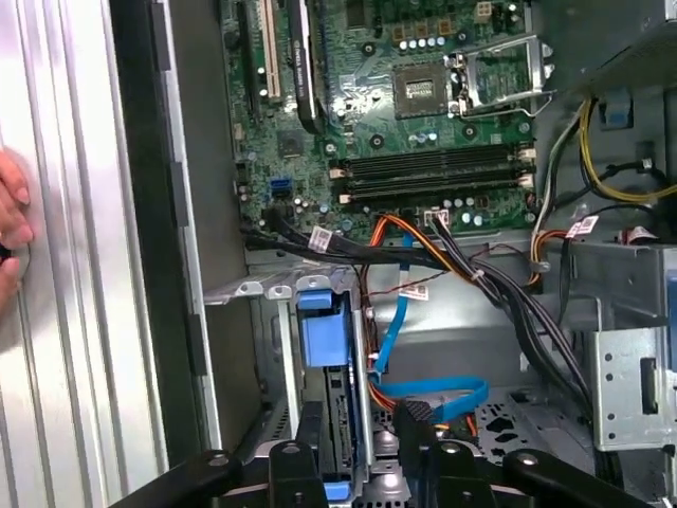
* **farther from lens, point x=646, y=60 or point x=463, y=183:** point x=463, y=183
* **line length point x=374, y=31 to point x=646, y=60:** 19.3cm
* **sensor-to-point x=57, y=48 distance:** 38.8cm
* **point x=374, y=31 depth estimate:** 34.2cm
